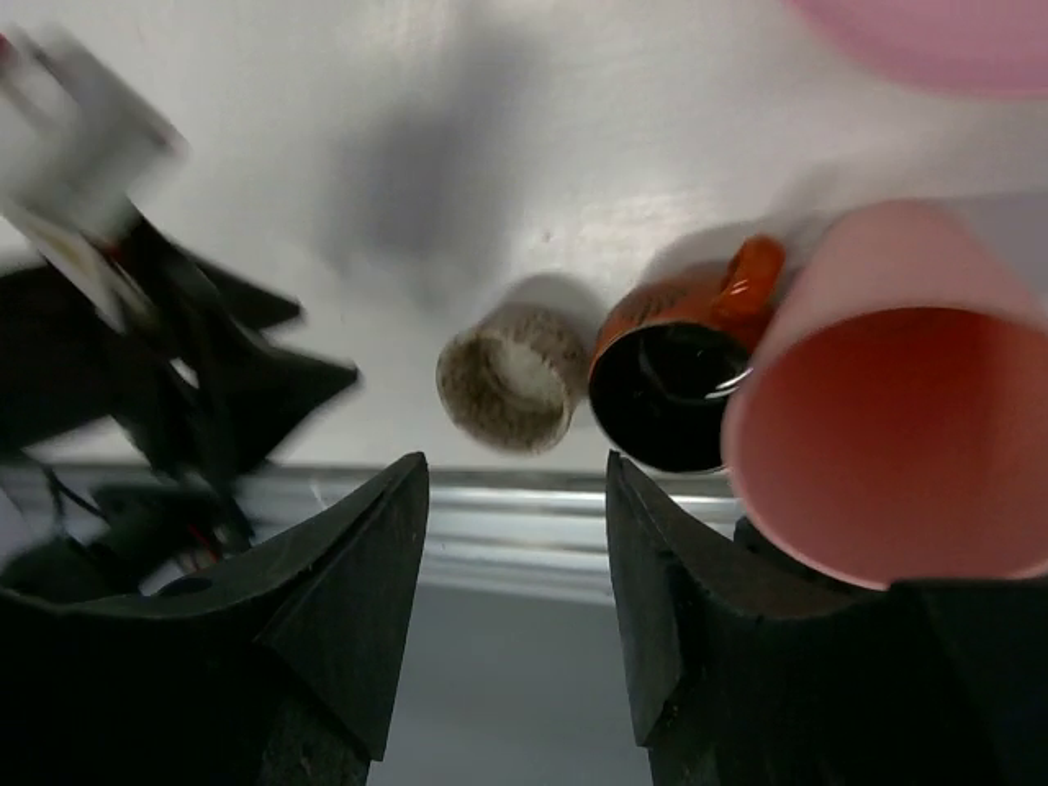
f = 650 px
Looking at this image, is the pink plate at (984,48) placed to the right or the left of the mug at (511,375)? right
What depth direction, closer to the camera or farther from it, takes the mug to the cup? closer
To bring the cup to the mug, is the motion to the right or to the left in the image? left
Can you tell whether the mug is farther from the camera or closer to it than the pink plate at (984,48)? farther
